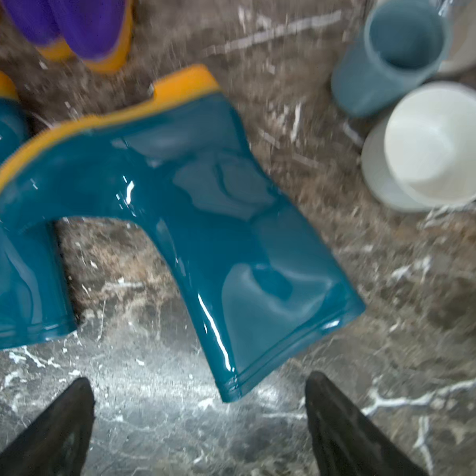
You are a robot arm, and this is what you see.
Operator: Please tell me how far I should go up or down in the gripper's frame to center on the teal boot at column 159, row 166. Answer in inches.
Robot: 1.2 in up
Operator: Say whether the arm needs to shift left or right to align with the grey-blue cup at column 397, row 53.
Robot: right
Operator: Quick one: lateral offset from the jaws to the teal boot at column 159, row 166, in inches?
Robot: 1.5 in left
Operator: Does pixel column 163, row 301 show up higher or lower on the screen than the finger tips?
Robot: higher
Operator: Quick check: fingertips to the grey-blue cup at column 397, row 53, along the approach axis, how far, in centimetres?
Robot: roughly 26.3 cm
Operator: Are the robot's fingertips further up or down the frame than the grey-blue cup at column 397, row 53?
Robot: down
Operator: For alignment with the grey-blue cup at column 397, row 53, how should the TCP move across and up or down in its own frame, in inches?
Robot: 8.0 in right and 4.8 in up
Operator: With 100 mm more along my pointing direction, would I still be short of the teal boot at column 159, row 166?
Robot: yep
